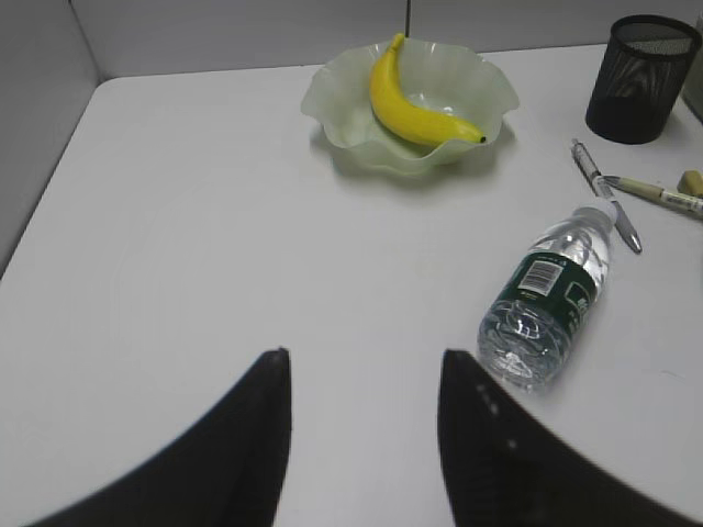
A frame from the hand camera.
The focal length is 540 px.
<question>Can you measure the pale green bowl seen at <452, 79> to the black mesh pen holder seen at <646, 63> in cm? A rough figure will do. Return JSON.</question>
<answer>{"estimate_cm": 19}</answer>
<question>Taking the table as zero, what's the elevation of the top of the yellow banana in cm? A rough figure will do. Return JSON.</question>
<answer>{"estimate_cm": 5}</answer>
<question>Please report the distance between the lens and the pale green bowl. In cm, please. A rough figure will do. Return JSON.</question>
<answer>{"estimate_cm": 61}</answer>
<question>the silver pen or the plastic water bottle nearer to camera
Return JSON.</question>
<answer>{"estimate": "plastic water bottle"}</answer>
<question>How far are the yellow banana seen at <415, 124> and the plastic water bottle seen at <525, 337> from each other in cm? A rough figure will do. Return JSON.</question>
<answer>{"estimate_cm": 27}</answer>
